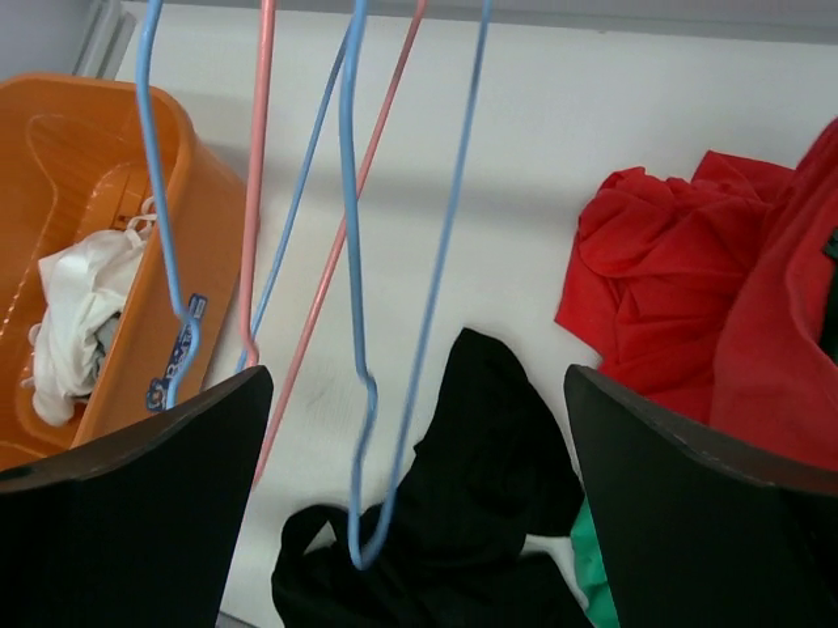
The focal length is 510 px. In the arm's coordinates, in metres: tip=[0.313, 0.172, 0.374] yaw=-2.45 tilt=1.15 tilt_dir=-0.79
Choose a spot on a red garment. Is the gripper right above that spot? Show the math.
Red garment: at (668, 274)
Where the gripper would land: (496, 429)
Offset right in the image ≈ 0.156 m
Offset up in the image ≈ 0.129 m
Image right, in the arm's axes = (cos(yaw), sin(yaw)) = (cos(-2.45), sin(-2.45)) = (-0.770, -0.638)
Image up, in the arm's axes = (-sin(yaw), cos(yaw)) = (0.638, -0.770)
Move = offset right * image right + offset up * image up = 0.156 * (-0.770, -0.638) + 0.129 * (0.638, -0.770) = (-0.038, -0.199) m
Target = tip + move = (0.313, 0.172) + (-0.038, -0.199) = (0.275, -0.027) m
Distance to move = sqrt((-0.038)^2 + (-0.199)^2) = 0.203 m
Lined up (within 0.02 m)? 0.203 >= 0.02, so no
